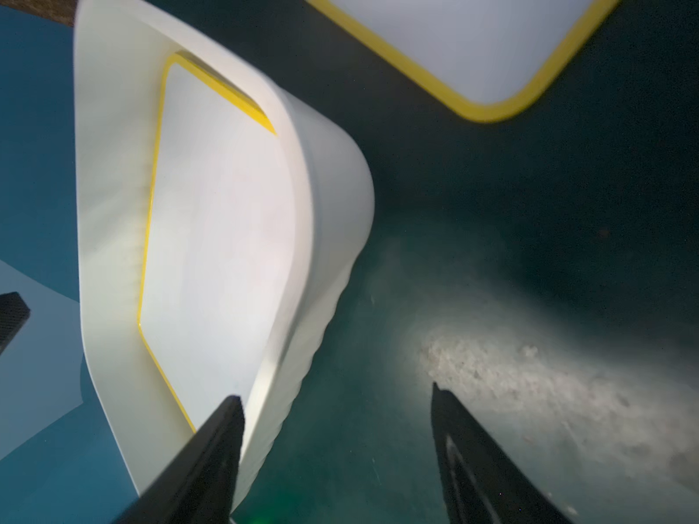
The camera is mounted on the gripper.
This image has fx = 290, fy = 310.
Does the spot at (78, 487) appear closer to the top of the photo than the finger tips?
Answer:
No.
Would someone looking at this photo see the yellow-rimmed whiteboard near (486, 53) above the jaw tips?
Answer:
Yes.
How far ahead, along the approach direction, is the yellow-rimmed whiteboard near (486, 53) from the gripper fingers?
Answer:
About 0.071 meters.
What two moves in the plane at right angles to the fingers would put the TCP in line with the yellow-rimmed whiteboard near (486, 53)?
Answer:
Right by 0.059 meters, then up by 0.100 meters.
